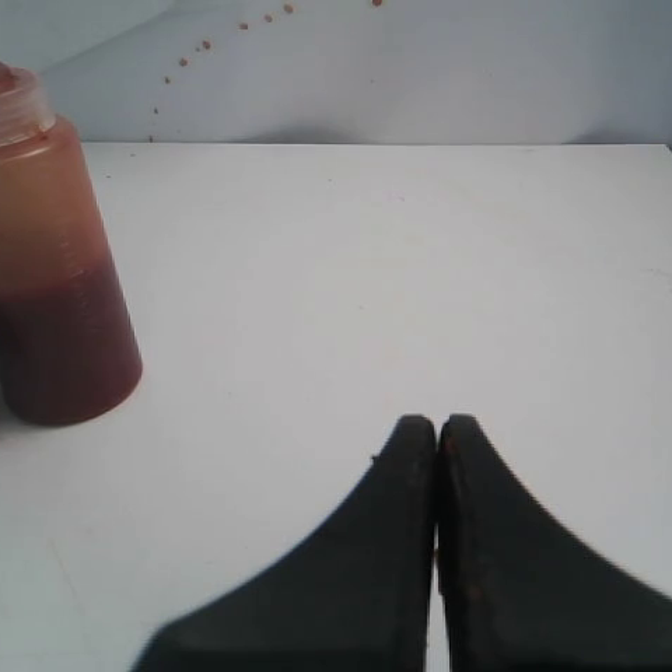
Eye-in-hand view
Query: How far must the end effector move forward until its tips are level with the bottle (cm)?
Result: 22.0 cm
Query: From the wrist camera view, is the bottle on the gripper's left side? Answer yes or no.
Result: yes
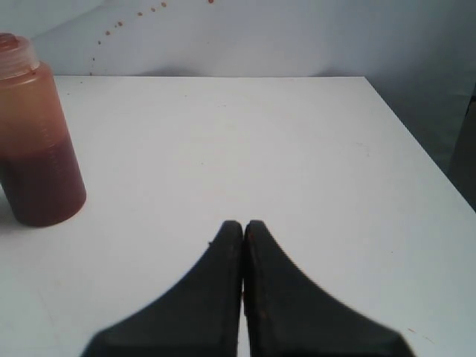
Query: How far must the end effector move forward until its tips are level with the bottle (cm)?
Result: 21.9 cm
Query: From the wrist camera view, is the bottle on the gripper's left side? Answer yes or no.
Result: yes
